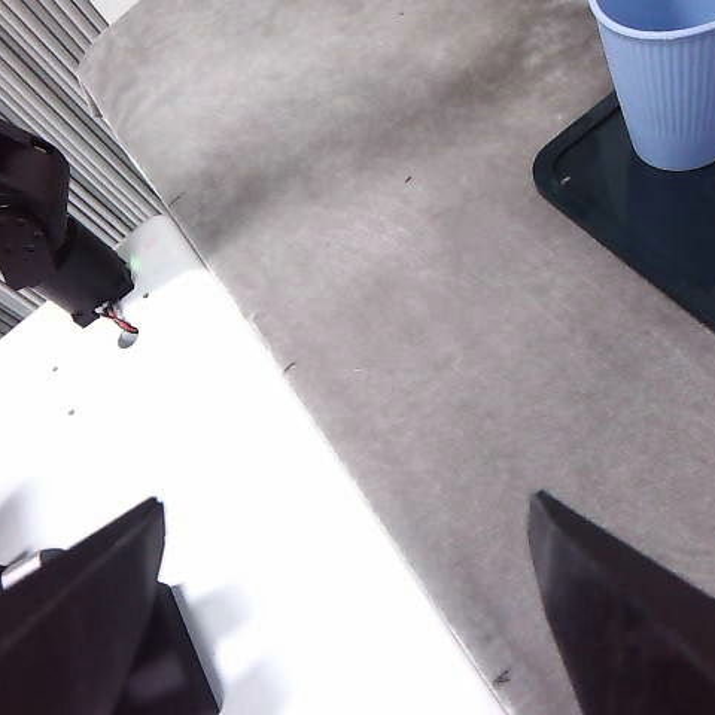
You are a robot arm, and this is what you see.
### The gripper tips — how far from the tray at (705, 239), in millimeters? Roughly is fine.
314 mm.

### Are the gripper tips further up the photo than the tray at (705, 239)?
No.

